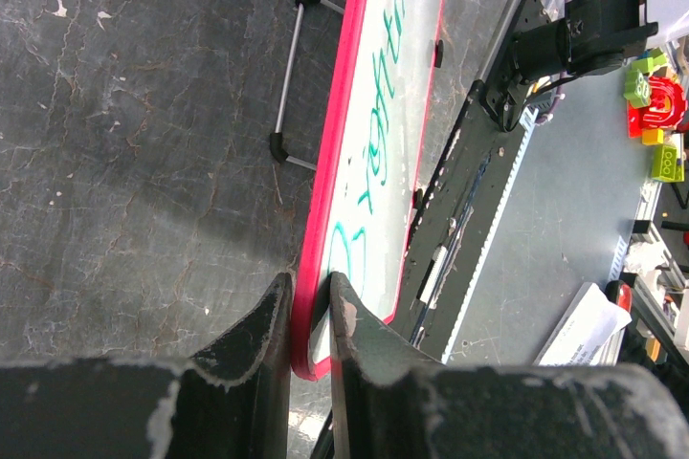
Query: Does the whiteboard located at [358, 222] appear on the right-hand side relative to the gripper?
A) No B) Yes
Result: B) Yes
Query: how much further forward from the jaw tips to the whiteboard
A) 3.1 cm B) 5.9 cm
Result: A) 3.1 cm
